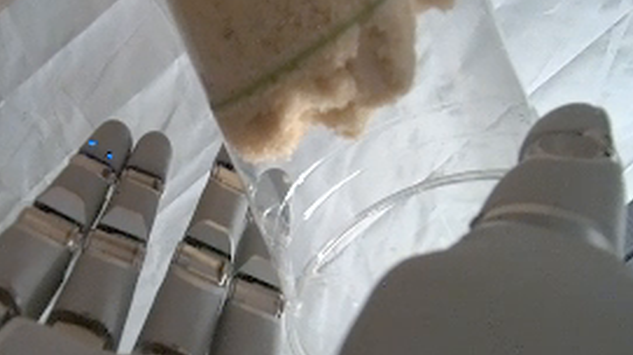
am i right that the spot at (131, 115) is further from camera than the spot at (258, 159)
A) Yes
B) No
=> A
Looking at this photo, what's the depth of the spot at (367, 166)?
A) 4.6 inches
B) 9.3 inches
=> A
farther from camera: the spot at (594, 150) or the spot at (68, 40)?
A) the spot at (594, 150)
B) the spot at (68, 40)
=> B
